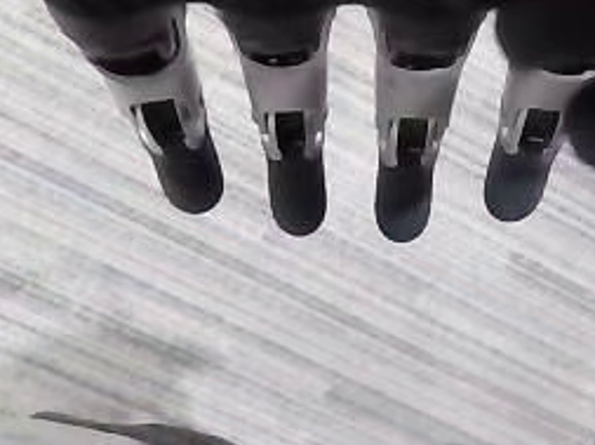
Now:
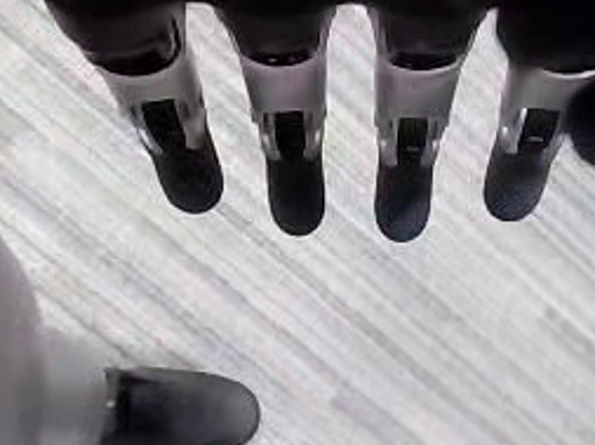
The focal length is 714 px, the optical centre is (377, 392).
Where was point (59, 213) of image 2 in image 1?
[26, 283]
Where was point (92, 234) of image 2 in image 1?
[62, 295]
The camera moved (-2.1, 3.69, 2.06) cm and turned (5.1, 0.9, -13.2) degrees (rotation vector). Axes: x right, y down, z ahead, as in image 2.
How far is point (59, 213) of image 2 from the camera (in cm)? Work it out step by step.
Match in image 1: (26, 283)
Lens distortion: small
Corrected for the turn = (26, 283) rotated by (-5.1, -0.9, 13.2) degrees = (44, 269)
Parallax in y = 269 - 213 = 56 px
Pixels from centre = 269 - 392 = -123 px
Depth = (focal length * move down - pixels from centre * move ahead) / parallax = (714 * 3.69 - (-123) * 2.06) / 56 = (2634.66 - (-253.38)) / 56 = 2888.04 / 56 = 51.6 cm
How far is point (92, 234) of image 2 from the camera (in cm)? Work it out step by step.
Match in image 1: (62, 295)
Lens distortion: small
Corrected for the turn = (62, 295) rotated by (-5.1, -0.9, 13.2) degrees = (76, 288)
Parallax in y = 288 - 234 = 54 px
Pixels from centre = 288 - 392 = -104 px
Depth = (focal length * move down - pixels from centre * move ahead) / parallax = (714 * 3.69 - (-104) * 2.06) / 54 = (2634.66 - (-214.24)) / 54 = 2848.9 / 54 = 52.8 cm
